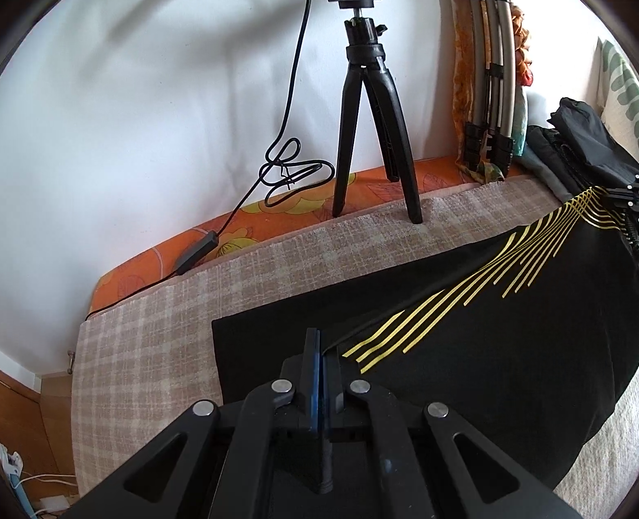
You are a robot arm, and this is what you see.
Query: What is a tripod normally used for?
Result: It holds a camera, light or similar device steady.
Query: How far is the black plastic tripod seen at (x=393, y=116) located from the beige-and-tan checked woven blanket seen at (x=165, y=322)?
Result: 293 mm
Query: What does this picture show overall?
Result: A robot gripper reaches over a checked cover where a black cloth with yellow lines is spread out, with a tripod and a cable near a white wall.
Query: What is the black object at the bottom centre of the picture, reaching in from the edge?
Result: A robot gripper
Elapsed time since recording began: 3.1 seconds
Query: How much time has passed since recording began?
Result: 3.1 seconds have passed since recording began.
